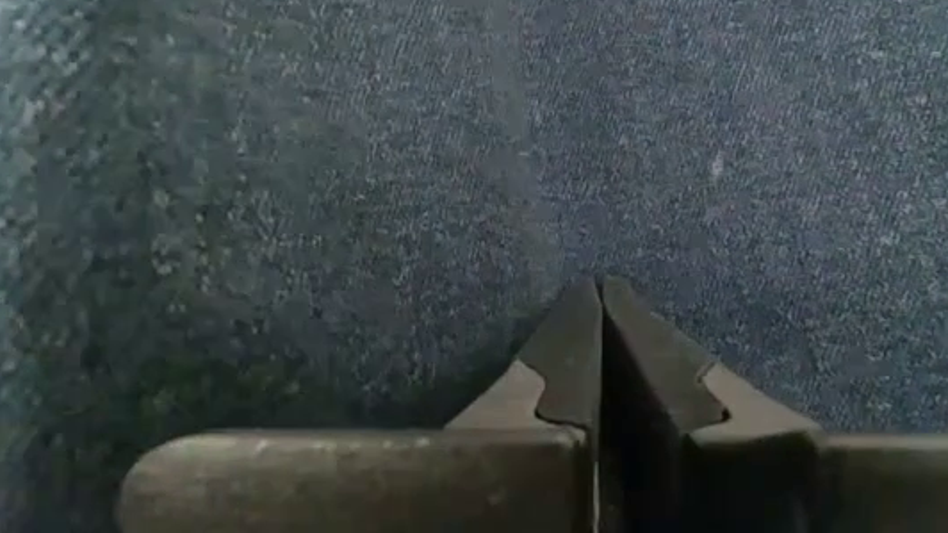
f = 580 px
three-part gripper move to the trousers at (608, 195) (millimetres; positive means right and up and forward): 3, 21, 8
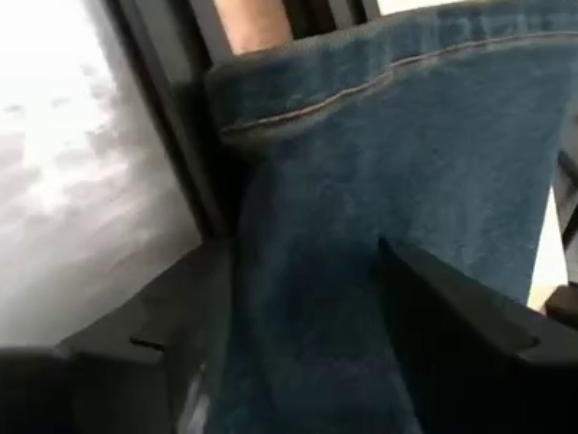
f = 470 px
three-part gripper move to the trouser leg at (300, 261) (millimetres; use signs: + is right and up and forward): -1, 0, -2
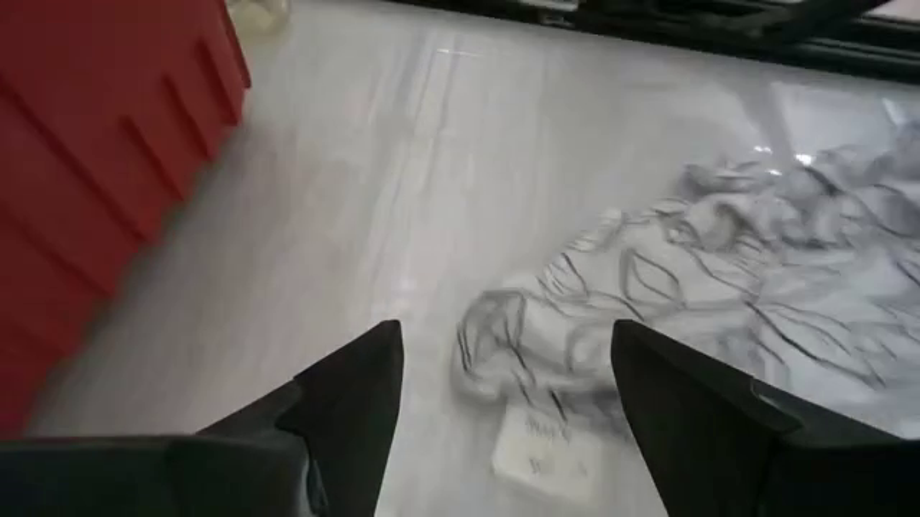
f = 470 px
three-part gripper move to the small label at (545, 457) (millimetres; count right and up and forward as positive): 28, -106, 78
